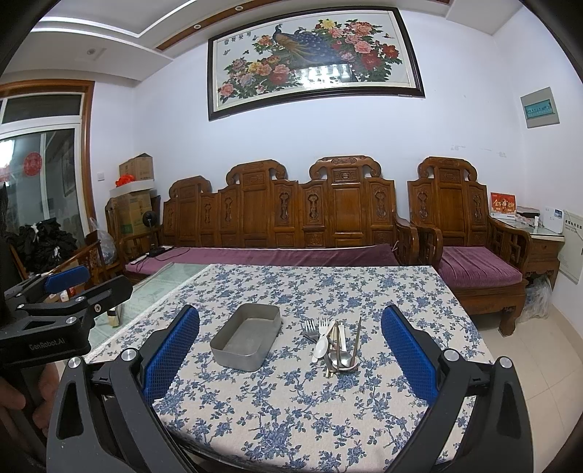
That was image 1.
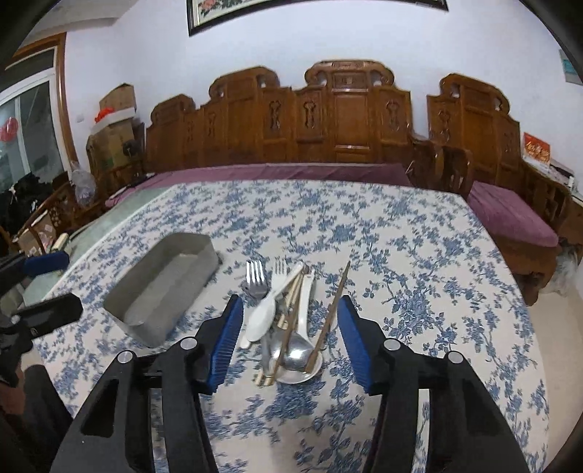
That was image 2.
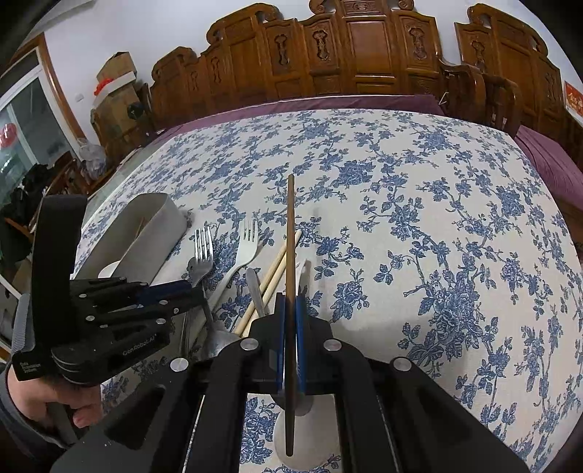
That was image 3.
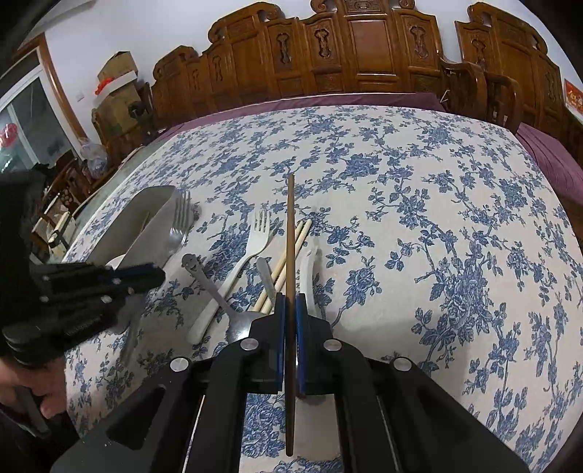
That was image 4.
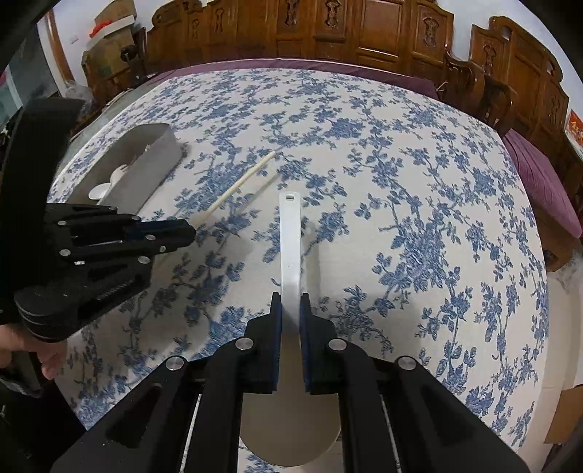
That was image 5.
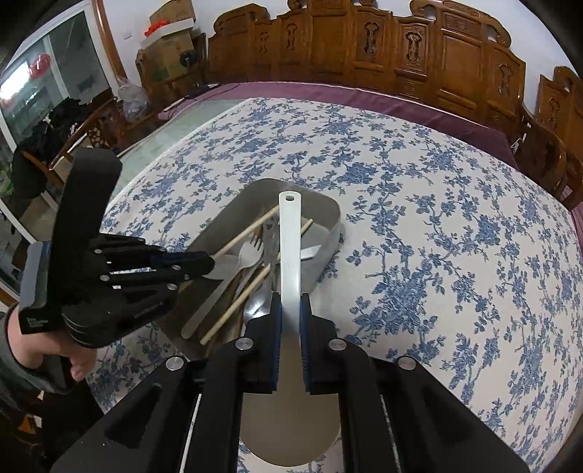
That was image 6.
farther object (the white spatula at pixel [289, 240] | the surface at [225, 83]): The surface at [225, 83].
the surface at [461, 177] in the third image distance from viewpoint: 0.2 m.
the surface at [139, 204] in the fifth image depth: 0.2 m.
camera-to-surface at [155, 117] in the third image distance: 1.5 m.
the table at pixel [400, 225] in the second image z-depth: 0.4 m.
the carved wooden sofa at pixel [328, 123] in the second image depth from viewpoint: 1.1 m.
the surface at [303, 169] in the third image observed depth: 0.3 m.
